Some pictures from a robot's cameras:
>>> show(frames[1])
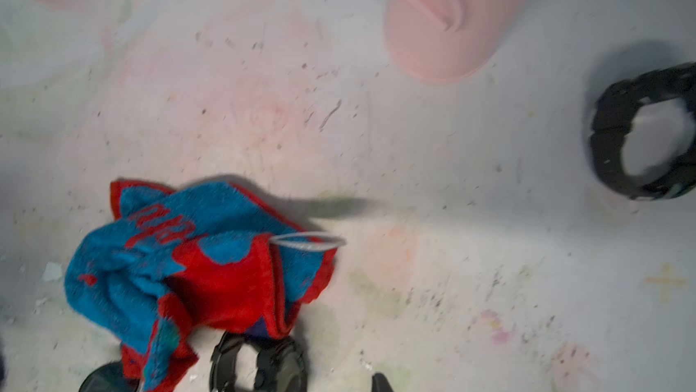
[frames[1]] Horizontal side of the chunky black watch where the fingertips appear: left
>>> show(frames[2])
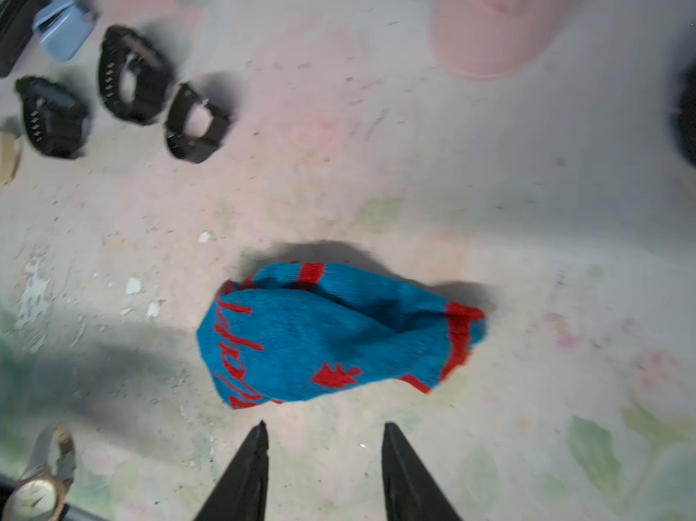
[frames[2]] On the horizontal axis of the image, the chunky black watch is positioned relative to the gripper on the left.
